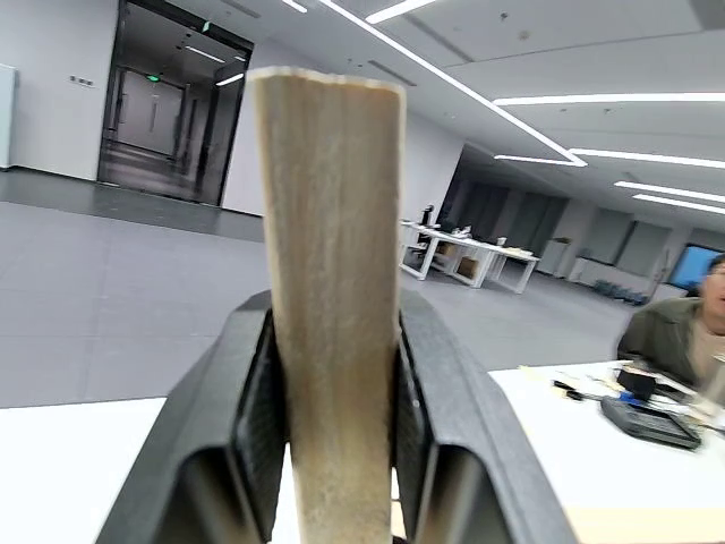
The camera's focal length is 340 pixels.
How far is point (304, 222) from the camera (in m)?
0.06
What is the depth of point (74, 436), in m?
0.34
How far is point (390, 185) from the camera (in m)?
0.06
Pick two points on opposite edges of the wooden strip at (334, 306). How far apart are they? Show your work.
Actual span ≈ 2.4 cm
Opposite edges: (273, 306), (397, 306)
Apparent span = 397 − 273 = 124 px
